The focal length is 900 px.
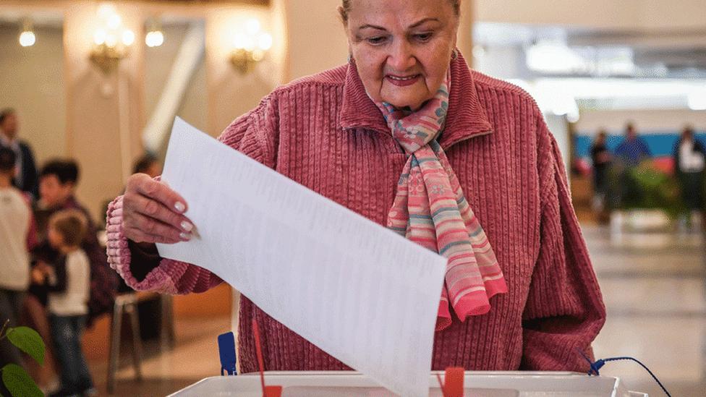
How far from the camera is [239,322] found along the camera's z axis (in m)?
1.41

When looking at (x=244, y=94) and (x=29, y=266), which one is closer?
(x=29, y=266)

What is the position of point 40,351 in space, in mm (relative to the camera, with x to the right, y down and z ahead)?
(-380, 186, 1093)

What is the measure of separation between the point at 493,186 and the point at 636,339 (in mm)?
5595

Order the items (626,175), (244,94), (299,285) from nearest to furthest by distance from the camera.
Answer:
(299,285) → (244,94) → (626,175)

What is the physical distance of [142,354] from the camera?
6953 millimetres

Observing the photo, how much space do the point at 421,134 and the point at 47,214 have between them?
525cm

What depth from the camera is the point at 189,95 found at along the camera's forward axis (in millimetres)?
9508

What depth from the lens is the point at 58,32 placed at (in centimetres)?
905

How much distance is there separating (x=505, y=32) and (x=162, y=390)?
7997 mm

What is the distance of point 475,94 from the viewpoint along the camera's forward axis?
4.76 ft

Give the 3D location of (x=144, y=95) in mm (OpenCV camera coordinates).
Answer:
(-2159, -1070, 9297)

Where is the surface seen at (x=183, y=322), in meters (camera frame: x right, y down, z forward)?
(-1.60, 1.18, 8.50)

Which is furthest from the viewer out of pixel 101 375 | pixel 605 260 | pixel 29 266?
pixel 605 260

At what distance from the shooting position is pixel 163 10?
371 inches

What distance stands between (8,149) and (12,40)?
4247 millimetres

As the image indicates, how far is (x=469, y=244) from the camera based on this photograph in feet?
4.20

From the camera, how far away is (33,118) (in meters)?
8.98

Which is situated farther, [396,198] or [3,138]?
[3,138]

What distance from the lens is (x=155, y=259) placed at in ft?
4.21

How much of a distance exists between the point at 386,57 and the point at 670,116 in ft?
85.5

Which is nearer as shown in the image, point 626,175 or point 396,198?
point 396,198

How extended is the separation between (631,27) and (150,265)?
1115cm
